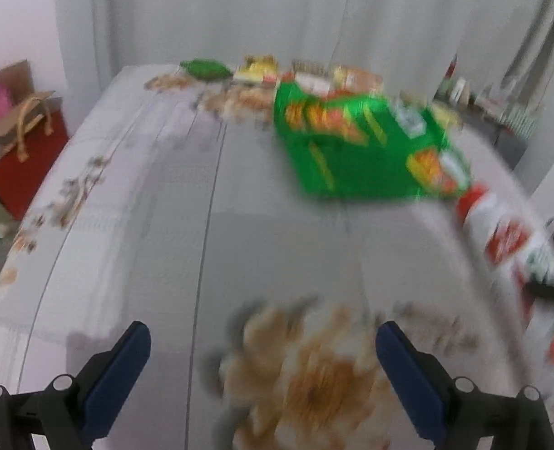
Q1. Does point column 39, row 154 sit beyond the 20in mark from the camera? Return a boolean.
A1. True

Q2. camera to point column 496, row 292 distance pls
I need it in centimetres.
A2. 18.5cm.

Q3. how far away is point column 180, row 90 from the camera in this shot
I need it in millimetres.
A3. 336mm.

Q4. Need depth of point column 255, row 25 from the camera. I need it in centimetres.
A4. 77.8cm.

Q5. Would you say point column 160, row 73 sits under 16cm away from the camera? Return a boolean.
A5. False

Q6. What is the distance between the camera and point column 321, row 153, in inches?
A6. 9.2in.

